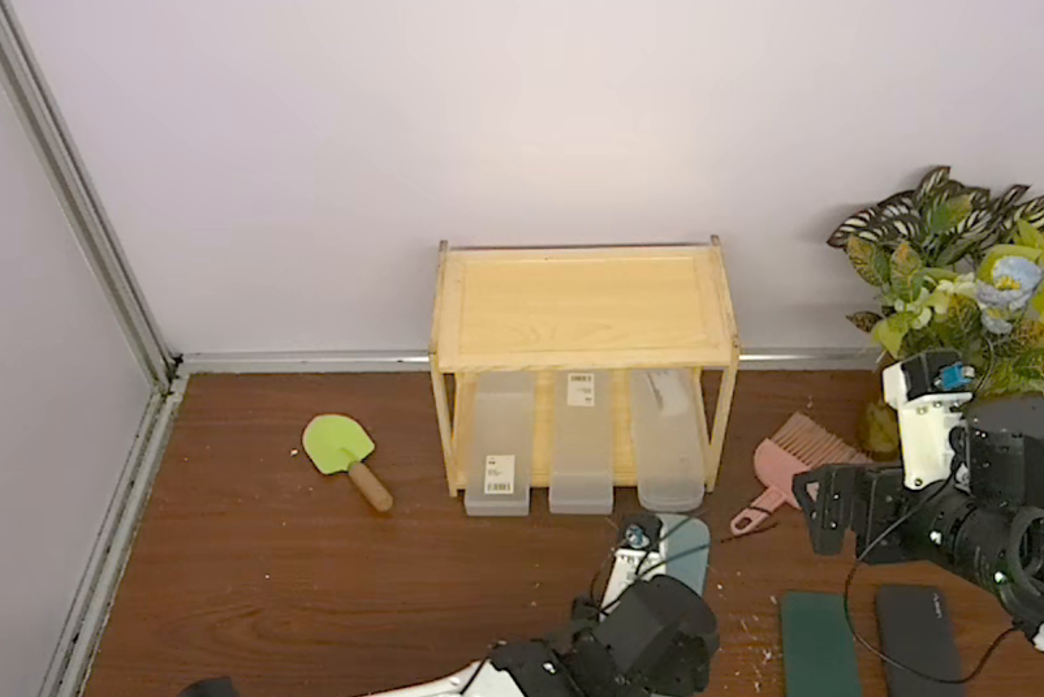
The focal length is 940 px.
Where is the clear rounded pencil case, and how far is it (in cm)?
(667, 407), 114.6 cm
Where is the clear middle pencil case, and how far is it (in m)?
(581, 405), 1.134 m
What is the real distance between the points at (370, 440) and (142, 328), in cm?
33.2
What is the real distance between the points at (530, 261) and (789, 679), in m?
0.52
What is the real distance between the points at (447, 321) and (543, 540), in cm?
26.7
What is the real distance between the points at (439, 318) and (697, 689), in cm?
45.0
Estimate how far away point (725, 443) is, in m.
1.03
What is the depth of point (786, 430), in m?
1.15
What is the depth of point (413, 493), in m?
1.08
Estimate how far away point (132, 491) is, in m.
1.17
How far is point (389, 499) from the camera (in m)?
1.07
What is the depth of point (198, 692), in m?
0.48
